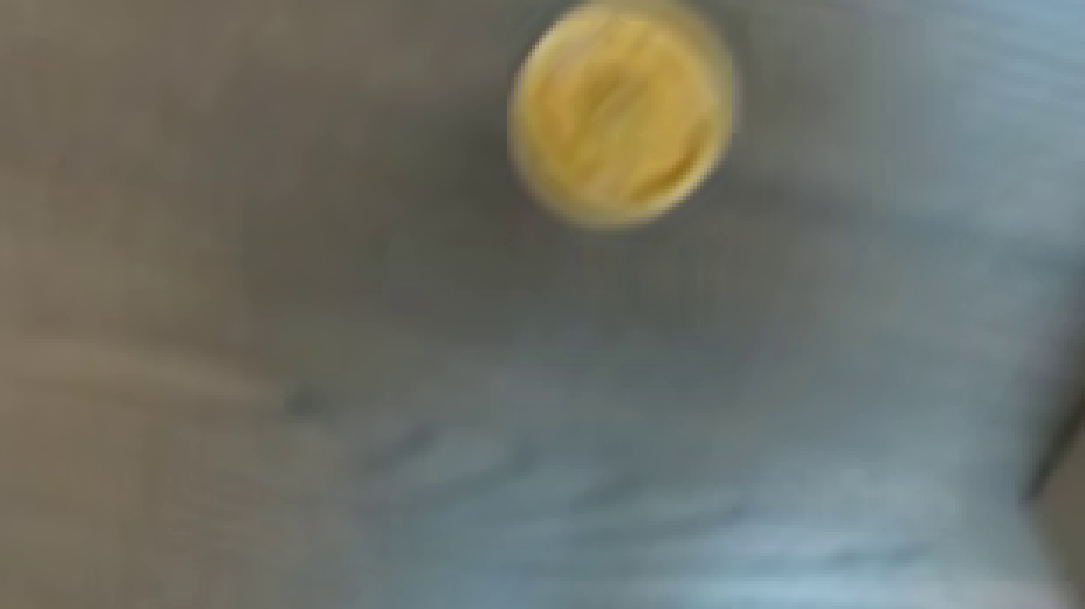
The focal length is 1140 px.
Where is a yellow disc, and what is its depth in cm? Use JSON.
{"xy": [621, 113], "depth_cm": 27.3}
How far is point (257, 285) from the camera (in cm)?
33.6
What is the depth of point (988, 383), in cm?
29.7
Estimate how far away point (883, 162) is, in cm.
28.5
